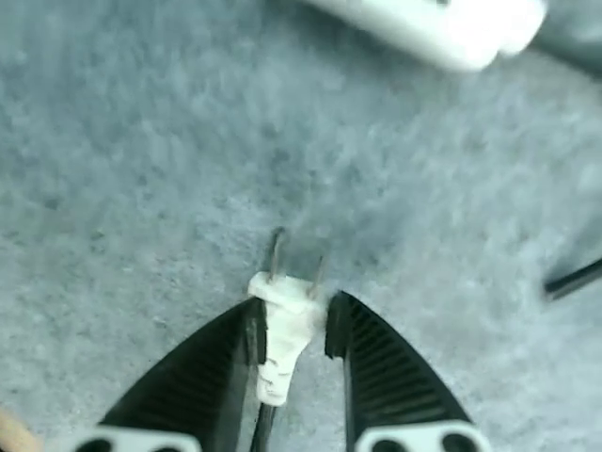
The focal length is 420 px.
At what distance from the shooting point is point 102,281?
0.127m

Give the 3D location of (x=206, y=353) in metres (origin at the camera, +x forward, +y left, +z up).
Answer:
(0.097, 0.024, -0.029)

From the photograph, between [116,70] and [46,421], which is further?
[46,421]

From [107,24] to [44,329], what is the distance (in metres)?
0.092

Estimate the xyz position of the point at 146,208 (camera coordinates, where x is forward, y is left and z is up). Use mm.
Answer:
(119, 46, 5)

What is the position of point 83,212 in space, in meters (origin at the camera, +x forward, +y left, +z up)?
(0.119, 0.064, 0.004)

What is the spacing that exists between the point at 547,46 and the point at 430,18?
0.126ft

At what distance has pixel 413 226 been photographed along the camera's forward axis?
121mm

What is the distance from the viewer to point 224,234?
0.122 metres

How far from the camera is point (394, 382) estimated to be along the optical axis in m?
0.090

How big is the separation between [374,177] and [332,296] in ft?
0.122

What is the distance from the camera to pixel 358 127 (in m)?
0.112

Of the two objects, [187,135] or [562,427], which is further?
[562,427]

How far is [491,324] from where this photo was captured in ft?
0.433

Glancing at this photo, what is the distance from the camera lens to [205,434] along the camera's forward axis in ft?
0.254

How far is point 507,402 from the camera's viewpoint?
14.2 centimetres

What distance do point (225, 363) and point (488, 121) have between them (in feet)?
0.292

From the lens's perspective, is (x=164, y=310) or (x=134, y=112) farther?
(x=164, y=310)

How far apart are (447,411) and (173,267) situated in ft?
0.274

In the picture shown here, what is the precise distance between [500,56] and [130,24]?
0.299ft

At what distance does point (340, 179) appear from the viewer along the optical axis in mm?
117
